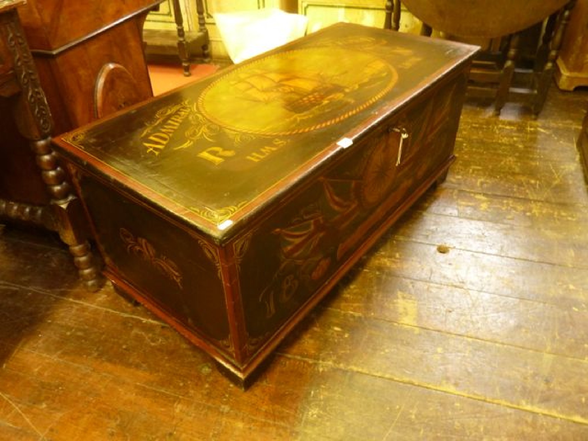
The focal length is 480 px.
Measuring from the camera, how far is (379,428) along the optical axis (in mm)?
1143

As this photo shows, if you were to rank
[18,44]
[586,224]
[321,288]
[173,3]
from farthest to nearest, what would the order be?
[173,3] > [586,224] > [321,288] > [18,44]

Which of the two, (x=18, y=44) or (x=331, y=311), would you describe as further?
(x=331, y=311)

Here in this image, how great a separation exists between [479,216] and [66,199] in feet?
4.69

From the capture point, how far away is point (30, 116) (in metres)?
1.23

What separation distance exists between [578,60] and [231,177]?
2.50m

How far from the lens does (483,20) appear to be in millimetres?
2326

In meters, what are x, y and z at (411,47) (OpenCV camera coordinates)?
(0.44, -0.65, 1.80)

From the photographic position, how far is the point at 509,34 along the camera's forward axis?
7.64 ft

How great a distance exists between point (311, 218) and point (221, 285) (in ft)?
0.97

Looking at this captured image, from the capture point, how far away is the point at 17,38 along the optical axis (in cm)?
113

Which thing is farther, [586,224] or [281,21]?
[281,21]

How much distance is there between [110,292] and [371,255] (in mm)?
868

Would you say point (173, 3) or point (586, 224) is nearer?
point (586, 224)

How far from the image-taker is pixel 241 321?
1105mm

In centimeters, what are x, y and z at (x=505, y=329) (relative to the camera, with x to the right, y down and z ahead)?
(61, 31, 138)

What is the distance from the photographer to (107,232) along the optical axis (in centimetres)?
132

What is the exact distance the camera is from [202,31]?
123 inches

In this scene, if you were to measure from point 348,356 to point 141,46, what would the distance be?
123 centimetres

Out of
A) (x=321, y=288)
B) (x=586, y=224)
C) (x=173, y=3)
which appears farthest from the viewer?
(x=173, y=3)

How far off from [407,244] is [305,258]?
581 millimetres

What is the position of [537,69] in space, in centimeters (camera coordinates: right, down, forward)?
(150, -94, 298)

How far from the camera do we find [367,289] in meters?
1.52
